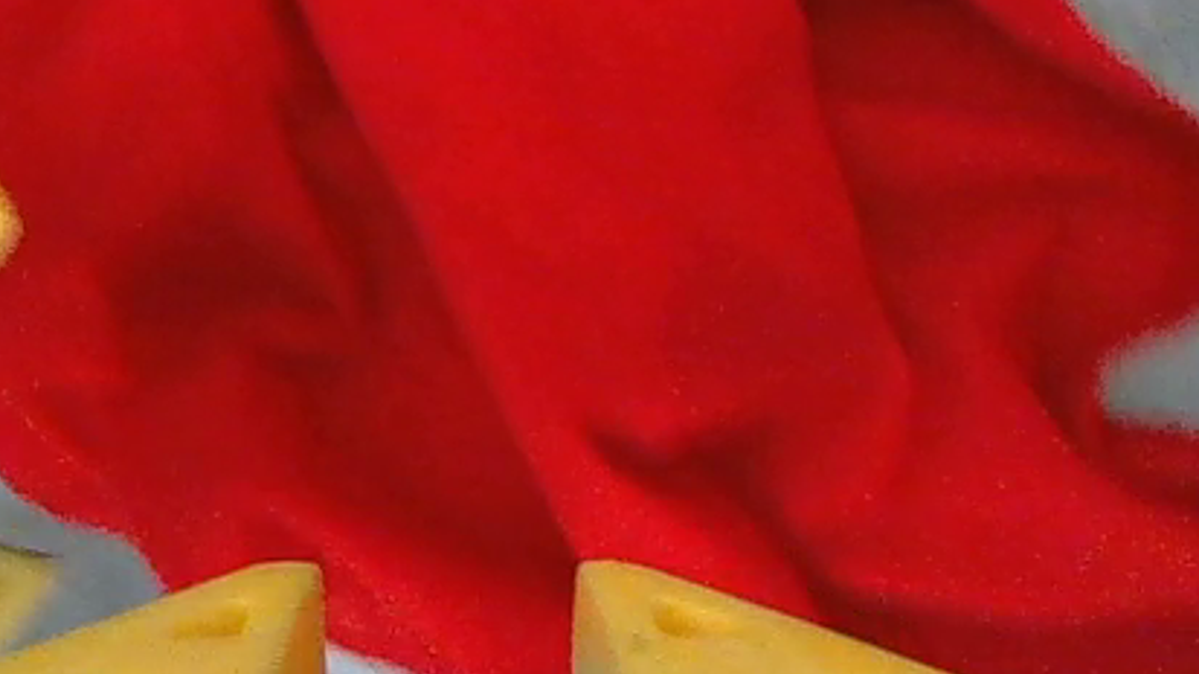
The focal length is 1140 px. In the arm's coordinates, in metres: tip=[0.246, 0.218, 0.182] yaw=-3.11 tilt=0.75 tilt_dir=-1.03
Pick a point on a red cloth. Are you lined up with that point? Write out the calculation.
Red cloth: pixel (541, 152)
Where the gripper would land if it went straight down: (723, 503)
Error right in the image ≈ -0.027 m
Error up in the image ≈ 0.061 m
Image right, in the arm's axes = (cos(yaw), sin(yaw)) = (cos(-3.11), sin(-3.11)) = (-1.000, -0.032)
Image up, in the arm's axes = (-sin(yaw), cos(yaw)) = (0.032, -1.000)
Move = error right × image right + error up × image up = -0.027 × (-1.000, -0.032) + 0.061 × (0.032, -1.000) = (0.029, -0.060) m
New position = tip + move = (0.246, 0.218) + (0.029, -0.060) = (0.275, 0.158) m
Length of the move = √(0.029² + (-0.060)²) = 0.067 m
Lined up (within 0.02 m)? 0.067 ≥ 0.02, so no
